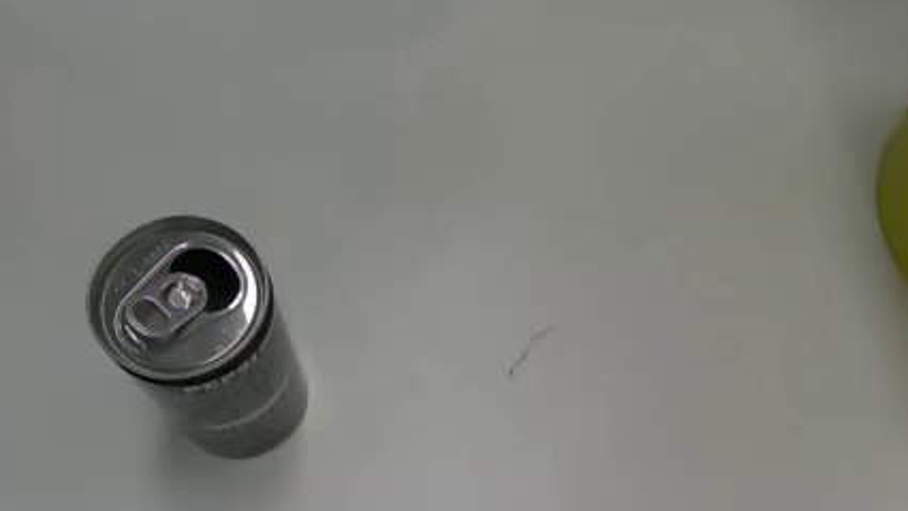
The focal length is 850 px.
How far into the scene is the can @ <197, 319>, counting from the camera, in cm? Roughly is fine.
I'd say 24 centimeters.
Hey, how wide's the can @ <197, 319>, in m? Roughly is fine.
0.05 meters, roughly.
